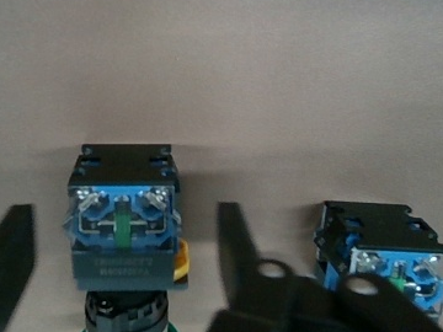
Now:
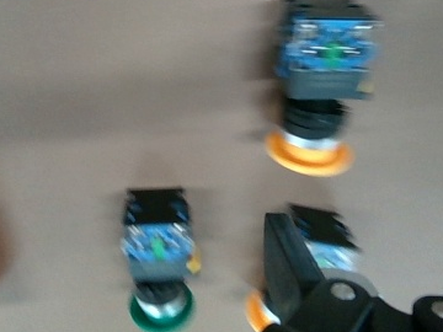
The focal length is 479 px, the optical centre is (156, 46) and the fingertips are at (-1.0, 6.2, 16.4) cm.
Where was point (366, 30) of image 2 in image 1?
[435, 263]
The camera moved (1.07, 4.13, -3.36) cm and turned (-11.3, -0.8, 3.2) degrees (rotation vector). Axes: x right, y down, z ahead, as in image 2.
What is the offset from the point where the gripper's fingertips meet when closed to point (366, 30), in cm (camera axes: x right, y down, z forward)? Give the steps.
Match in image 1: (435, 263)
Lens distortion: small
Without the rotation = (435, 263) rotated by (11.3, 0.8, -3.2) degrees = (435, 144)
Disparity in y = 144 − 30 = 114 px
Pixels from centre = 144 − 46 = 98 px
Depth = (focal length × move down − pixels from centre × move ahead) ÷ disparity = (479 × 4.13 − 98 × (-3.36)) ÷ 114 = (1978.27 − (-329.28)) ÷ 114 = 2307.55 ÷ 114 = 20.2 cm
Right of the camera = (x − centre x) × depth ÷ focal length = (366 − 156) × 20.2 ÷ 479 = 8.9 cm
Down from the camera = (y − centre y) × depth ÷ focal length = (30 − 46) × 20.2 ÷ 479 = -0.7 cm
Offset = (right, down, depth) − fingertips = (8.9, -0.7, 20.2) − (-1.0, 6.2, 16.4) = (9.9, -6.9, 3.8) cm
Is that point where the fingertips would close? no
